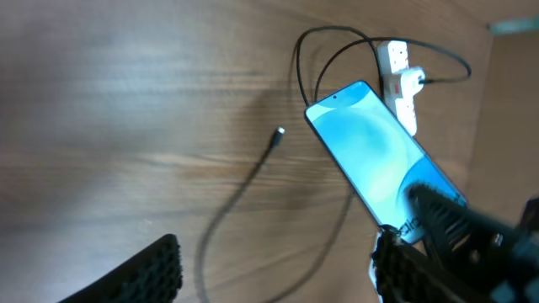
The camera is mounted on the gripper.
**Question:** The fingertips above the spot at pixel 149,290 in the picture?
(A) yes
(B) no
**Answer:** A

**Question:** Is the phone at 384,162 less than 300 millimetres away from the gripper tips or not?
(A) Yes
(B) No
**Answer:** A

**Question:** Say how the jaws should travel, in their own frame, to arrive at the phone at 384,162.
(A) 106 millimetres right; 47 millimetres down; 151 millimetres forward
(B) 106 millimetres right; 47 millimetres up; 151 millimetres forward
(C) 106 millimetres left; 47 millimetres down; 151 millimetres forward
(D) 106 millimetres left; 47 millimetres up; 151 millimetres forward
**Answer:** A

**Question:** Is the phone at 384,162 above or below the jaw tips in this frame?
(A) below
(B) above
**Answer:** B

